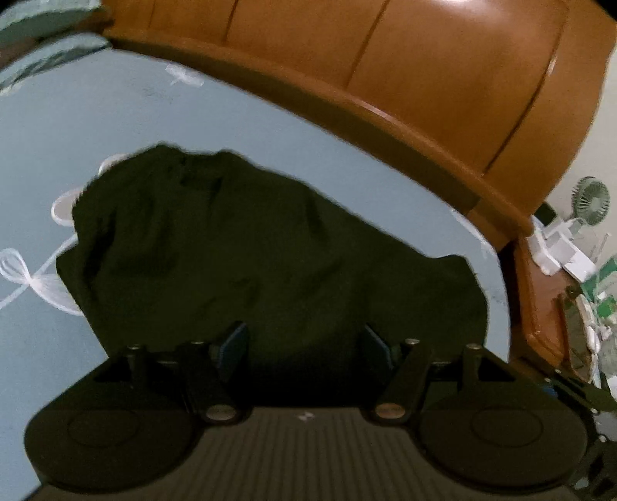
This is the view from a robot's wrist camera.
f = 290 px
Of point (x=347, y=53) and point (x=226, y=443), the shallower in depth is point (x=226, y=443).
In this photo, of point (x=265, y=27) and point (x=518, y=352), the one closer to the camera is point (x=518, y=352).
Relative to the camera, point (x=160, y=132) sits at a depth of 30.7 cm.
Along the camera's viewing axis, point (x=178, y=58) is 45.6 cm out.
As far as I can tell, point (x=214, y=96) is 40.5 cm from the camera.
Between point (x=214, y=96) and point (x=178, y=58), the distance is 20.5 cm.
Taking depth into account, point (x=160, y=132) and point (x=518, y=352) are 58.3 cm apart.
